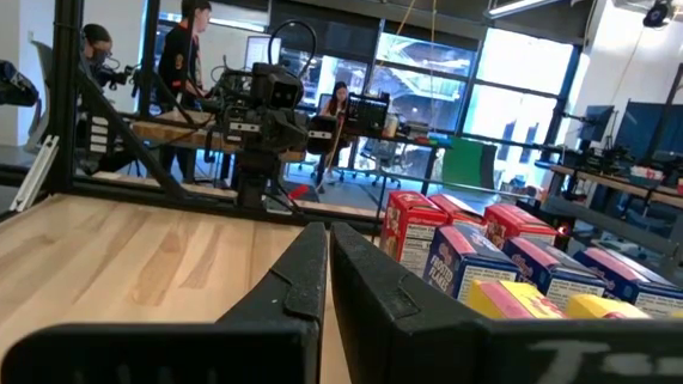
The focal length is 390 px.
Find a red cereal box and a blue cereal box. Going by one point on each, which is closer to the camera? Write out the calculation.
Red cereal box: at (450, 208), depth ~ 40.7 cm
Blue cereal box: at (636, 286), depth ~ 27.9 cm
Compare the depths: 27.9 < 40.7
Answer: blue cereal box
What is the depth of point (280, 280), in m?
0.072
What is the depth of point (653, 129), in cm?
348.4
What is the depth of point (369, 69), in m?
4.501
